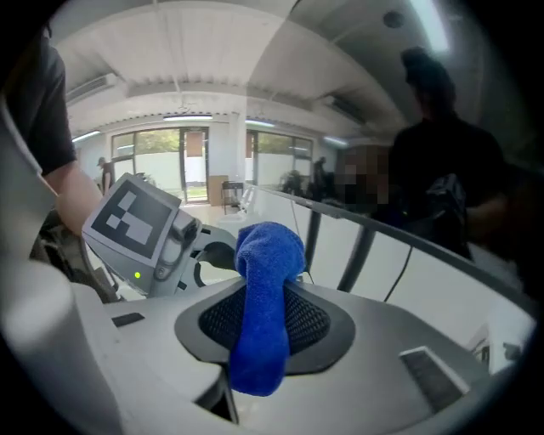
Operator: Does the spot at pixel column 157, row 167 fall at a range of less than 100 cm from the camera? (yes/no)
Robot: No.
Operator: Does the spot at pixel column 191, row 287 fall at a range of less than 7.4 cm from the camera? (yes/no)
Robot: No.
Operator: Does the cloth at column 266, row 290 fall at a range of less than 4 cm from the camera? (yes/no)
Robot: No.
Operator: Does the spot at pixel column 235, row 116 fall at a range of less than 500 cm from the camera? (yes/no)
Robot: Yes.
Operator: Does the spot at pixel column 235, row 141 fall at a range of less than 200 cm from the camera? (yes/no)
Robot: No.
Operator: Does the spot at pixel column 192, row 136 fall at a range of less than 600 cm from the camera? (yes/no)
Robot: Yes.
